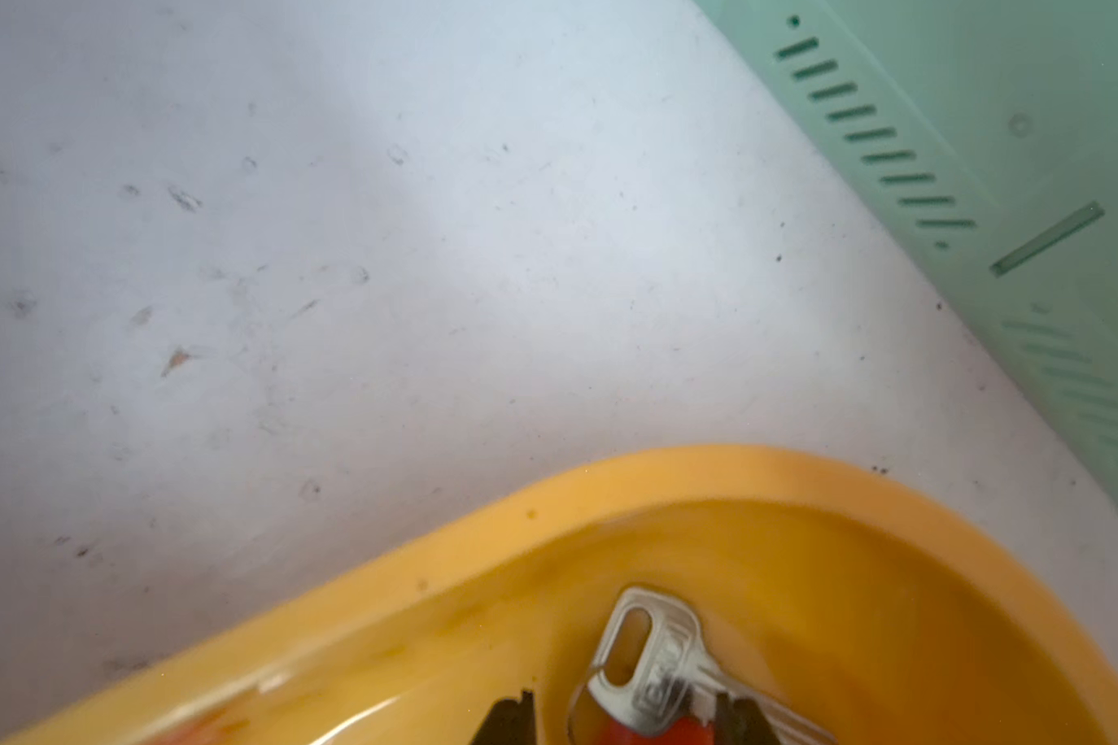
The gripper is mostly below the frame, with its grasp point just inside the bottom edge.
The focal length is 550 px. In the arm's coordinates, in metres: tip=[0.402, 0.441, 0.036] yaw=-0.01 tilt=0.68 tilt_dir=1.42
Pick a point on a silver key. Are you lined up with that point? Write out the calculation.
Silver key: at (675, 684)
Going straight down, the gripper lands at: (631, 709)
Error right in the picture ≈ 0.009 m
Error up in the picture ≈ 0.005 m
Picture right, in the arm's axes = (cos(yaw), sin(yaw)) = (cos(-0.01), sin(-0.01)) = (1.000, -0.010)
Picture up, in the arm's axes = (-sin(yaw), cos(yaw)) = (0.010, 1.000)
Move = error right * picture right + error up * picture up = 0.009 * (1.000, -0.010) + 0.005 * (0.010, 1.000) = (0.009, 0.005) m
Goal = tip + move = (0.402, 0.441) + (0.009, 0.005) = (0.411, 0.446) m
Length of the move = sqrt(0.009^2 + 0.005^2) = 0.010 m
Lined up (within 0.02 m)? 0.010 < 0.02, so yes
